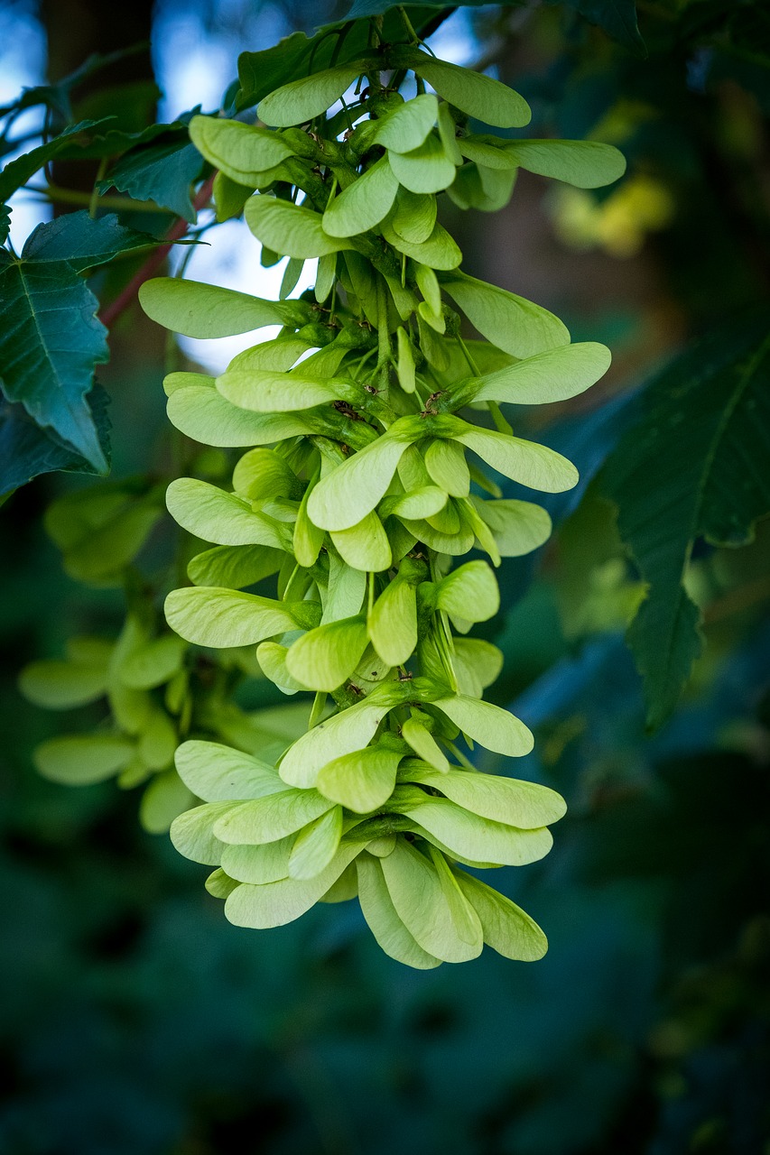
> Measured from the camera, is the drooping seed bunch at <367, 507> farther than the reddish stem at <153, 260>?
no
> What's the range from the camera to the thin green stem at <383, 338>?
25.8 cm
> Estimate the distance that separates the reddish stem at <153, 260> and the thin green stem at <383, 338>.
10.1 cm
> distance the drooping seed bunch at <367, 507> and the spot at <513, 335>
5.9 cm
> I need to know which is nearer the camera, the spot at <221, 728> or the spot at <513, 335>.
the spot at <513, 335>
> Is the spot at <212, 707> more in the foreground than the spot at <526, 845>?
no
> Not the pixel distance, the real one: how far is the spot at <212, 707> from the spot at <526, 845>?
12.9 cm
